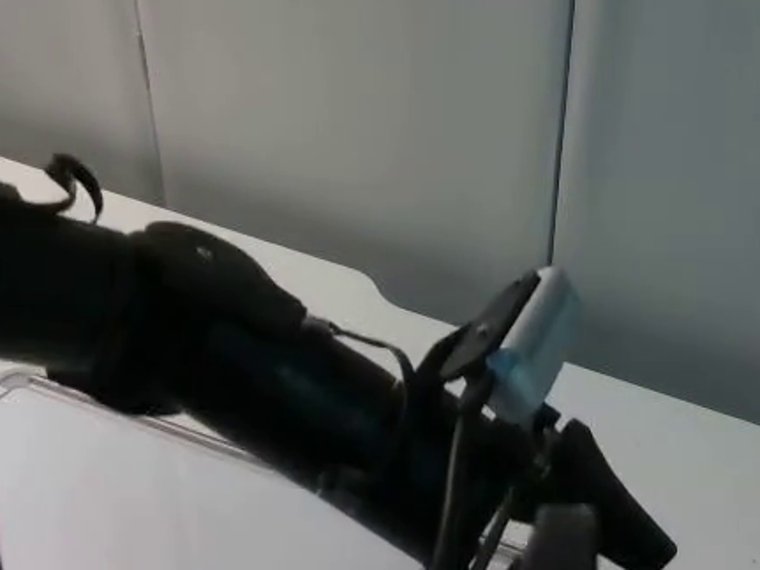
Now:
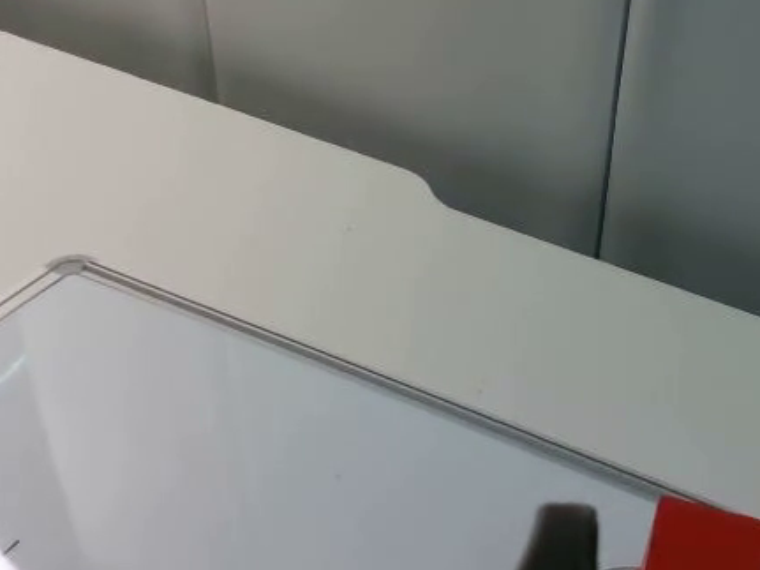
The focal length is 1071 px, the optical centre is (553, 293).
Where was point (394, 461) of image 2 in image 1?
[342, 568]
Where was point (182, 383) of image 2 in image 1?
[129, 497]
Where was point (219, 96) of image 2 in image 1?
[166, 202]
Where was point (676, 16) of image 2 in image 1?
[607, 123]
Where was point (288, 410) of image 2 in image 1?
[236, 520]
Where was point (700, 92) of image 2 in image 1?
[634, 193]
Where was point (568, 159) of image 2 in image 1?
[510, 257]
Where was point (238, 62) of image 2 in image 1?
[185, 169]
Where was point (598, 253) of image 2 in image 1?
hidden
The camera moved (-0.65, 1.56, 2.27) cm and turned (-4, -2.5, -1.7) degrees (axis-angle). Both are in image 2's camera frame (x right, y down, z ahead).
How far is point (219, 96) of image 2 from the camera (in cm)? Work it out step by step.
Match in image 1: (166, 202)
Lens distortion: small
With the camera's turn undone = (166, 202) rotated by (4, 2.5, 1.7) degrees = (219, 117)
Disparity in y = 117 - 96 = 21 px
Pixels from centre = 117 - 293 = -176 px
Depth = (focal length · move down - pixels from centre · move ahead) / disparity = (1071 · 1.56 - (-176) · 2.27) / 21 = (1670.76 - (-399.52)) / 21 = 2070.28 / 21 = 98.6 cm
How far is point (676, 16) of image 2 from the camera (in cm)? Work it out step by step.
Match in image 1: (607, 123)
Lens distortion: small
With the camera's turn undone = (607, 123) rotated by (4, 2.5, 1.7) degrees = (661, 47)
Disparity in y = 47 - 16 = 31 px
Pixels from centre = 47 - 293 = -246 px
Depth = (focal length · move down - pixels from centre · move ahead) / disparity = (1071 · 1.56 - (-246) · 2.27) / 31 = (1670.76 - (-558.42)) / 31 = 2229.18 / 31 = 71.9 cm
